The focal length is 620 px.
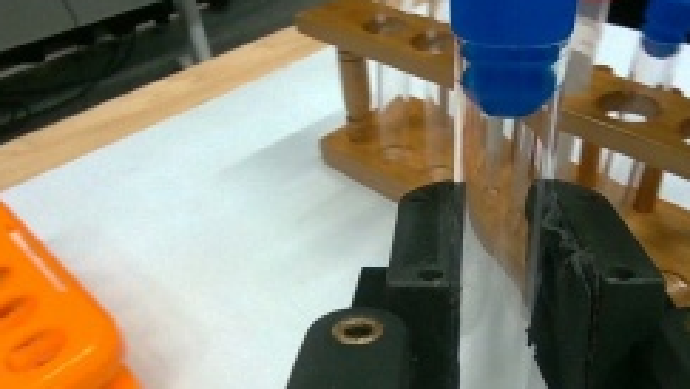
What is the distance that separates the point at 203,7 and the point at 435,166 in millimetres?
2143

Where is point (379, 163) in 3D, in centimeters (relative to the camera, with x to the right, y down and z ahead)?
(1.9, -1.6, 31.9)

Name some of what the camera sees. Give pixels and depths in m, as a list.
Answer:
- wooden rack (631, 140): 0.190 m

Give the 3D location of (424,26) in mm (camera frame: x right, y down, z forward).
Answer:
(36, -74, 272)

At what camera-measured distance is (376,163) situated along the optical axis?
31.9 cm

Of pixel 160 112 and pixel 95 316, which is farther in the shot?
pixel 160 112

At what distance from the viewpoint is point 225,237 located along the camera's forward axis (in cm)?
31.2

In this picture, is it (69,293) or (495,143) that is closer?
(495,143)

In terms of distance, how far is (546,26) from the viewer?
0.201 ft

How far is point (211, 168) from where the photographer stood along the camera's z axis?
0.363 metres

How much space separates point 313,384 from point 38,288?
0.637ft

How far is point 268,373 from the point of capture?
24.3 centimetres

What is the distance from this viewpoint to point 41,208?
13.89 inches

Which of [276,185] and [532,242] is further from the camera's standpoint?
[276,185]

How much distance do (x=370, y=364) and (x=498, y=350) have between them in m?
0.028

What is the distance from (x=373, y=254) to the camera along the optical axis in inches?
11.33

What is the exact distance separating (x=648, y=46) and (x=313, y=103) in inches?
9.81

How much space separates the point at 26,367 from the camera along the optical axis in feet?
0.655
